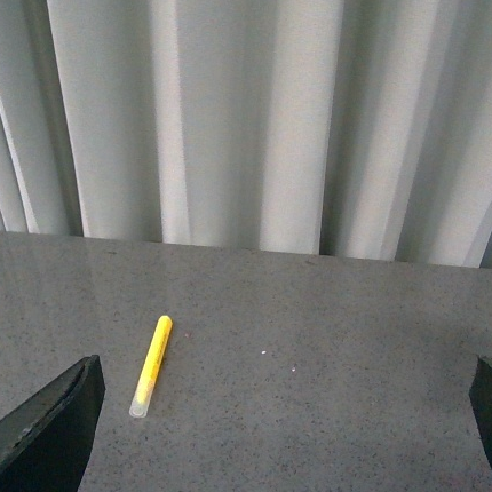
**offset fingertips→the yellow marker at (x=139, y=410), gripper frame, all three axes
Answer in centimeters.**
About 10.0 centimetres left, 23.6 centimetres down and 21.8 centimetres forward.

